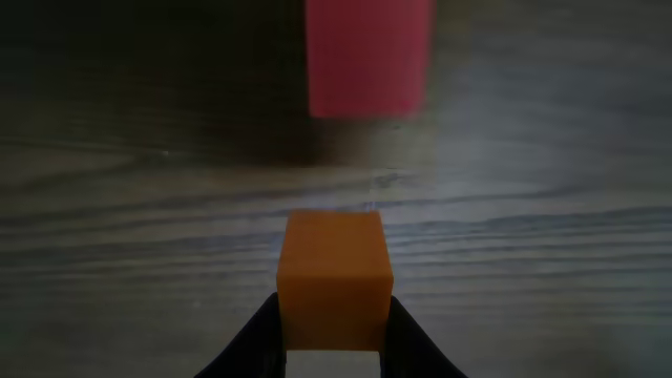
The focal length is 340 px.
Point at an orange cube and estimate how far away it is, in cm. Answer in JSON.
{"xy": [334, 269], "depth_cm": 8.3}
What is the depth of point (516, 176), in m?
0.144
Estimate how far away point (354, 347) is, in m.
0.089
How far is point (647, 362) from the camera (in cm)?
19.5
